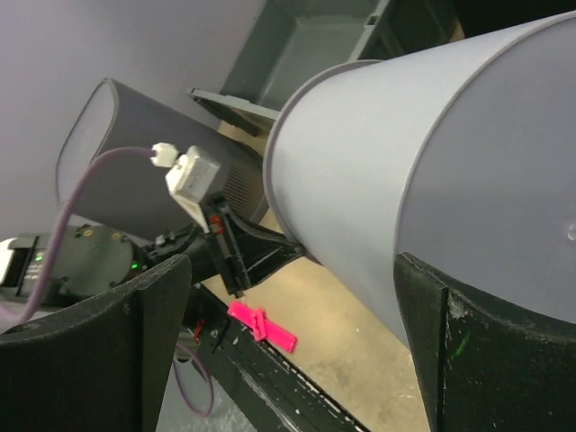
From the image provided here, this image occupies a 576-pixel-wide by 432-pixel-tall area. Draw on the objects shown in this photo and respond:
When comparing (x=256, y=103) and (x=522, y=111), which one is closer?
(x=522, y=111)

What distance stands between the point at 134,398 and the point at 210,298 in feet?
2.031

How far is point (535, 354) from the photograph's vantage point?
0.061 m

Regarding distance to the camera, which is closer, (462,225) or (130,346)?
(130,346)

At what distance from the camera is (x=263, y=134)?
0.753 metres

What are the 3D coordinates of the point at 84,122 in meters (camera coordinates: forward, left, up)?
(0.583, 0.350, 0.163)

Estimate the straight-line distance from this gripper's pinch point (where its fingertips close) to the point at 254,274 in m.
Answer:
0.244

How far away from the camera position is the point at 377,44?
16.71 inches

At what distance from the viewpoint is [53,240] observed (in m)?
0.262

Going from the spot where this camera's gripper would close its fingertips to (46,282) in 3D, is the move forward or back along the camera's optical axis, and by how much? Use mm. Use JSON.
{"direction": "forward", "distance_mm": 114}

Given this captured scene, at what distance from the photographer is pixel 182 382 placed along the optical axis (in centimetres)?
67.7

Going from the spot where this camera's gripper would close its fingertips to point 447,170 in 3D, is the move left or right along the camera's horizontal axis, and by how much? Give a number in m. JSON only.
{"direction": "right", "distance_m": 0.062}

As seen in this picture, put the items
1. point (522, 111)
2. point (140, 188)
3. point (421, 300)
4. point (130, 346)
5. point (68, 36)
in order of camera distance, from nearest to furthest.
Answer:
point (130, 346) < point (421, 300) < point (522, 111) < point (140, 188) < point (68, 36)

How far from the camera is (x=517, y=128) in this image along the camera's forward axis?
5.42 inches

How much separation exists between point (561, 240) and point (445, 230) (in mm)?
57

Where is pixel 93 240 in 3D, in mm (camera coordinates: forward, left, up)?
(275, 158, -16)

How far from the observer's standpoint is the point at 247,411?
1.819ft

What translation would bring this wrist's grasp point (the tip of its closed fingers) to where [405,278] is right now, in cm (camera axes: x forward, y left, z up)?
(-1.8, -4.3, -0.6)

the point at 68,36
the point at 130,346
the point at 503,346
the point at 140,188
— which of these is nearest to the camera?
the point at 503,346

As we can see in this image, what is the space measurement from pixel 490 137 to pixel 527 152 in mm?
19

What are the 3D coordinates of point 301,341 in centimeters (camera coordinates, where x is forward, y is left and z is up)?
(53.7, -1.2, -18.4)

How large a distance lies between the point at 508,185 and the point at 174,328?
0.144 metres

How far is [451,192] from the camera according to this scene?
14.2 centimetres

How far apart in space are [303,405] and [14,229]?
66.6cm

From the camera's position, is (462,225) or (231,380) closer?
(462,225)

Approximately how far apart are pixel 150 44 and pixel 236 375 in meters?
0.706

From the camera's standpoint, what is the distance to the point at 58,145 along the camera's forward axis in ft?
2.357
